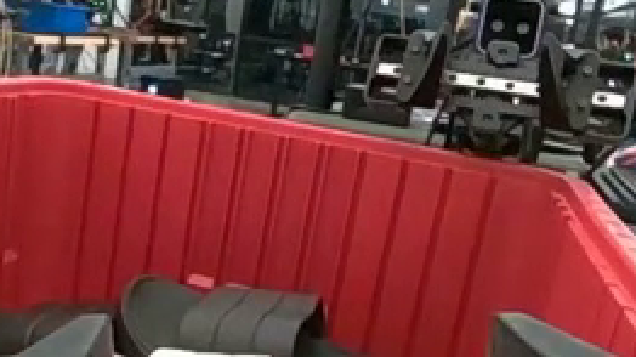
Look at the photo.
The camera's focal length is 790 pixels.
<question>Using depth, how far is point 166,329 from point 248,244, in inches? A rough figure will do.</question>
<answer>about 6 inches</answer>
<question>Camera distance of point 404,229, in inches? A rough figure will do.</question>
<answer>about 24 inches</answer>
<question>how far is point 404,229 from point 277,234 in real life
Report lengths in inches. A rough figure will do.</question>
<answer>about 4 inches</answer>
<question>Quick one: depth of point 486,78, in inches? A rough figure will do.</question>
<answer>about 23 inches</answer>
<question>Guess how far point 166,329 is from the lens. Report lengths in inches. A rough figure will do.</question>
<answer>about 19 inches</answer>
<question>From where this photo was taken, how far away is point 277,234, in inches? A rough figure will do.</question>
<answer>about 24 inches</answer>
